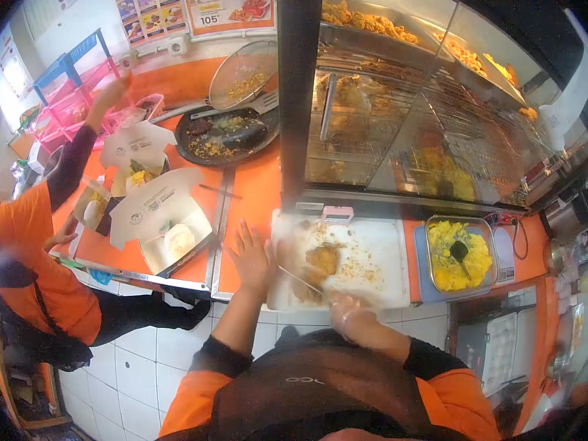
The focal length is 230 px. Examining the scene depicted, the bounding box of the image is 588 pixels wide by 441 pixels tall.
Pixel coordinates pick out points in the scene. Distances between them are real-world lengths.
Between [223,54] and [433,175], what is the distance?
871mm

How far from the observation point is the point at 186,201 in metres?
0.523

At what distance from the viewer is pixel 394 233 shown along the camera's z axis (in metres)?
0.553

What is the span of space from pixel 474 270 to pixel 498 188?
29.5 cm

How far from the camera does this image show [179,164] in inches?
22.94

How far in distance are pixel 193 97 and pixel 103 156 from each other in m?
0.615

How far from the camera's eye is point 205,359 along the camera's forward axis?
1.126ft

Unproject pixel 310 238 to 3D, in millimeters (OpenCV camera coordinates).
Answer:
(40, 43, 531)

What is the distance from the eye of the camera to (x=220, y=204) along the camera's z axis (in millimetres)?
575

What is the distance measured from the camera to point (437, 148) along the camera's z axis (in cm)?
57.5

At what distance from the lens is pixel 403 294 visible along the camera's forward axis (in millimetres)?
489

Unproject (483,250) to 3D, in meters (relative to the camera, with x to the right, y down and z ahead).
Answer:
(0.576, 0.092, 0.500)

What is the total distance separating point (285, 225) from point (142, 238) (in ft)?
1.185

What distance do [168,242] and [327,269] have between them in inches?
15.02

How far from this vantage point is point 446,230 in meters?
0.537

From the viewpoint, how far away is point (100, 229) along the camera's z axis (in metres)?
0.501

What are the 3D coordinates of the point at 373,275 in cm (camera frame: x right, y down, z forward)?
(19.1, 13.2, 50.7)
